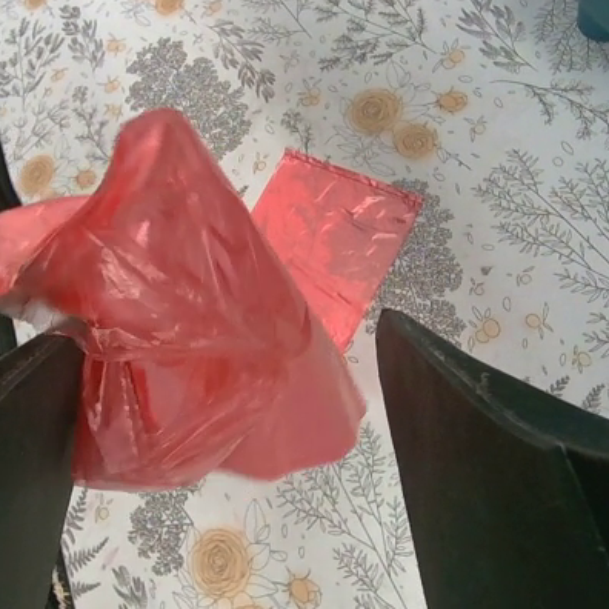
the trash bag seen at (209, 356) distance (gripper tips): 0.020 m.
